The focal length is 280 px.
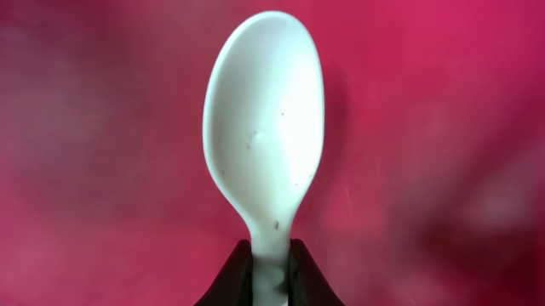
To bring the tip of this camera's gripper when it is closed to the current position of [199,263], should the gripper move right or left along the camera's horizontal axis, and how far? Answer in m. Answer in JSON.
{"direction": "left", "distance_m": 0.030}

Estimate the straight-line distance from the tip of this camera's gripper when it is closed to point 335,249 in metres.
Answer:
0.031

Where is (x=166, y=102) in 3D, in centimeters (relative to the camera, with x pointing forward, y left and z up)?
(9.8, 3.7, 1.8)

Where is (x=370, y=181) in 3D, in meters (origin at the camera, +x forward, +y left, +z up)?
(0.099, -0.036, -0.011)

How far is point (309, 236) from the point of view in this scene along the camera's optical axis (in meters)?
0.110

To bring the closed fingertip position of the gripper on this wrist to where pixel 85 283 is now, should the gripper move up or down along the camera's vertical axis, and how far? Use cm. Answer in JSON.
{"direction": "down", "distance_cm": 2.8}

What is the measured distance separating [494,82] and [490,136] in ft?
0.059

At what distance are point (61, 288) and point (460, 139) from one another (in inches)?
7.23

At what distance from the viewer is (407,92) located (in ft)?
0.294

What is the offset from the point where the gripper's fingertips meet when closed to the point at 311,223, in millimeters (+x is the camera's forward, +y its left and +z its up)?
(13, -16, 7)

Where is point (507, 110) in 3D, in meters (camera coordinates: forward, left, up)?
(0.089, -0.077, 0.013)

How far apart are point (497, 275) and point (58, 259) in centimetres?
18.8

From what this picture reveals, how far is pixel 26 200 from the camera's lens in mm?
118

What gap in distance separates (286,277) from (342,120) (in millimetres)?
53

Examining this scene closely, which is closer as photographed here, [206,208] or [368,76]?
[368,76]

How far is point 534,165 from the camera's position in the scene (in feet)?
0.306

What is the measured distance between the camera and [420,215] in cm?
10.2

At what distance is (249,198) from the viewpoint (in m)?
0.083

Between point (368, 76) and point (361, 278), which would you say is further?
point (361, 278)

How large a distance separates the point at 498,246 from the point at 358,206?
0.056m

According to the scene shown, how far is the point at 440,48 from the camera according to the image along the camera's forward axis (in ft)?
0.280

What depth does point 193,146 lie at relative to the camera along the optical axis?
0.103m

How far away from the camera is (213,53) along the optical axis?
3.61 inches

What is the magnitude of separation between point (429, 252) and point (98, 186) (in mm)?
135
